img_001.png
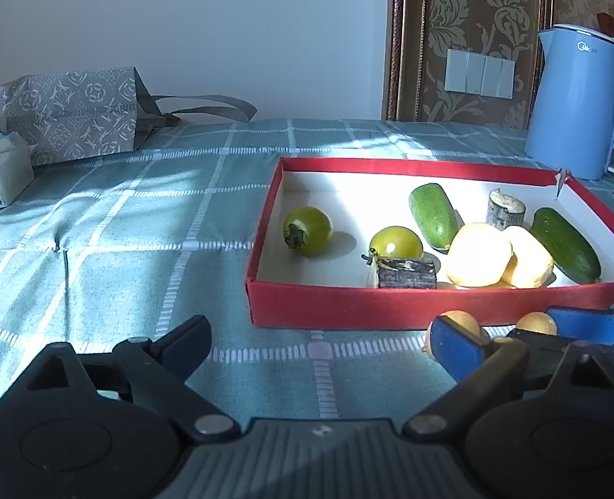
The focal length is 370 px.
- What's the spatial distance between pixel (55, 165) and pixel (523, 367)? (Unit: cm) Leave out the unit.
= 55.8
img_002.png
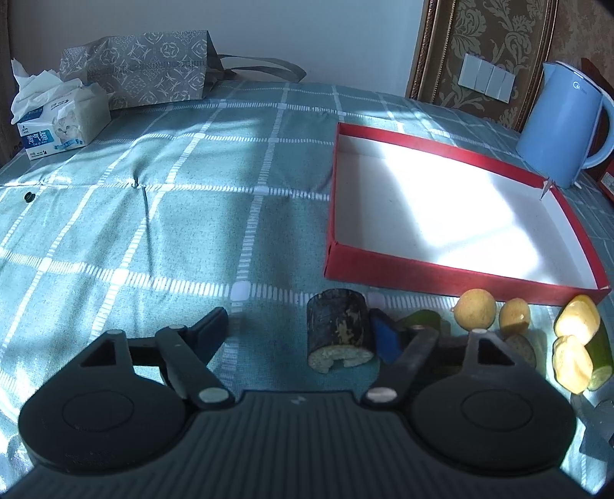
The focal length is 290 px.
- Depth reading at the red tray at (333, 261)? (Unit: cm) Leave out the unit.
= 17.4
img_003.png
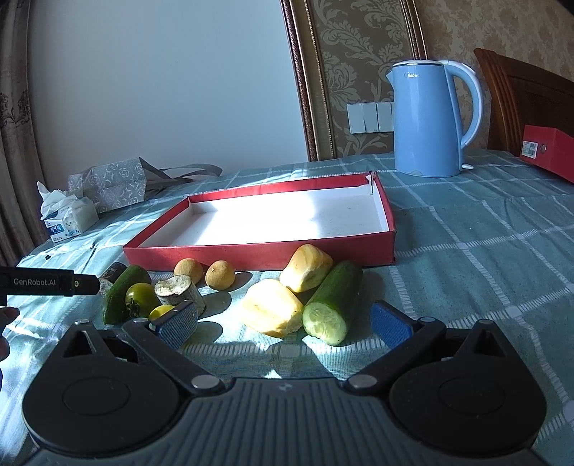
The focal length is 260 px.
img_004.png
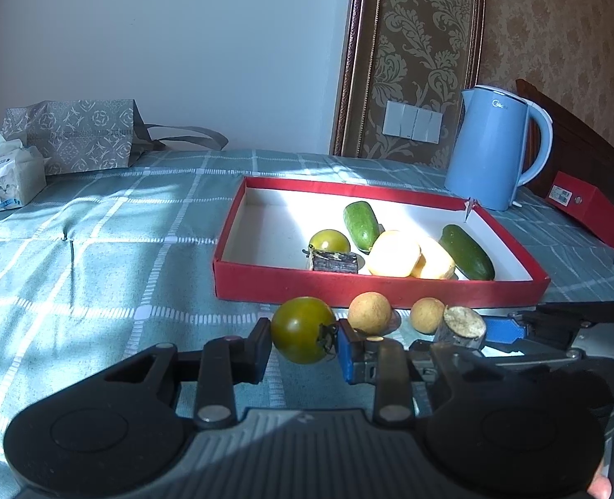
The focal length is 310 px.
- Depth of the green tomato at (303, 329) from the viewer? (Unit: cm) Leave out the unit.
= 13.4
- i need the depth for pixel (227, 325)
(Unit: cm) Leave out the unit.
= 19.8
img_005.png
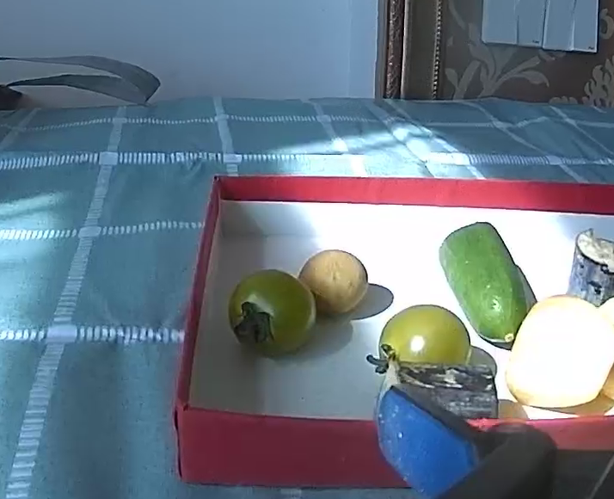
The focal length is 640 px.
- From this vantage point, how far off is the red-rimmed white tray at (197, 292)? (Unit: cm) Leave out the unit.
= 24.3
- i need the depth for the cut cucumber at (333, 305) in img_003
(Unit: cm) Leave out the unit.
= 16.5
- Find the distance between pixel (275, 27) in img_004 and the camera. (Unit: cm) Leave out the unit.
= 59.1
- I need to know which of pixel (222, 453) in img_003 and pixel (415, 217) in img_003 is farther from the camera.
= pixel (415, 217) in img_003
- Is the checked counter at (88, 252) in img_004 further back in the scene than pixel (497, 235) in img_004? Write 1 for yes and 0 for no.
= 0
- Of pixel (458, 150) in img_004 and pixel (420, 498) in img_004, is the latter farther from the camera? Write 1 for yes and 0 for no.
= 0
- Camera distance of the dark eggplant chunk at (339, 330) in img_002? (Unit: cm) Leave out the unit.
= 13.1
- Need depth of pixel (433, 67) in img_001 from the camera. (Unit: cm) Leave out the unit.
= 62.7
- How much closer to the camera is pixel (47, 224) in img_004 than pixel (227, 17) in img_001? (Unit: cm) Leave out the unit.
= 32.4
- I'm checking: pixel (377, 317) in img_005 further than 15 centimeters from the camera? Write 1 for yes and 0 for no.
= 1
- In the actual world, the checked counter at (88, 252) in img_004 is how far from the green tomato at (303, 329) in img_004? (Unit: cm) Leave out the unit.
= 23.1
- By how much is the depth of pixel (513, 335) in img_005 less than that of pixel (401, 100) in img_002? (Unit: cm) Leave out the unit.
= 23.9
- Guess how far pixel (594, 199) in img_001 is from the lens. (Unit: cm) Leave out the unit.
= 27.7
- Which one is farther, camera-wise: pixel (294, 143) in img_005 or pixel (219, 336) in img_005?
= pixel (294, 143) in img_005
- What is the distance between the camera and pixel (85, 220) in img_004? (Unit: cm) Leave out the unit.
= 28.5
